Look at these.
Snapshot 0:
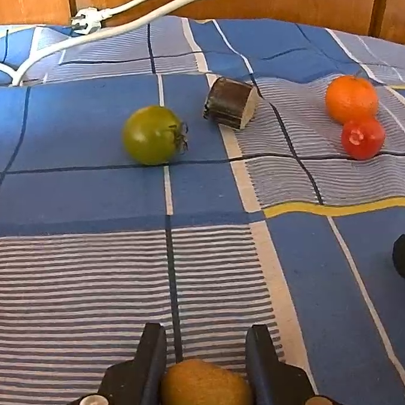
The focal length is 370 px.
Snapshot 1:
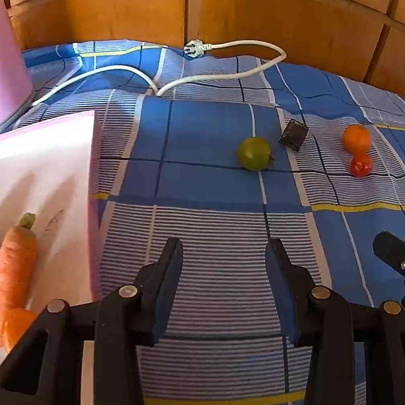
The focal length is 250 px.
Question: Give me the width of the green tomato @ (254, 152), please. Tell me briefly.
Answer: The green tomato @ (254, 152) is roughly 3.4 cm across.

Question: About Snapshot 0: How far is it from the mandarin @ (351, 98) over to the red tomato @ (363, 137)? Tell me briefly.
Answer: The distance from the mandarin @ (351, 98) to the red tomato @ (363, 137) is 4.0 cm.

